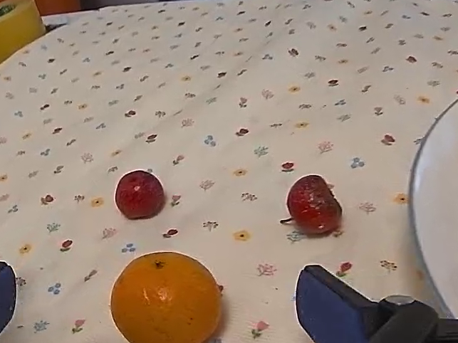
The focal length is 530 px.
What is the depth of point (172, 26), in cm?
48.9
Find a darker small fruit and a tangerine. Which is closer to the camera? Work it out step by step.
Darker small fruit: pixel (314, 208), depth ≈ 22.6 cm
Tangerine: pixel (164, 298), depth ≈ 19.3 cm
Comparison: 19.3 < 22.6
Closer to the camera: tangerine
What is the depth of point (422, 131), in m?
0.27
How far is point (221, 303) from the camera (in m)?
0.20
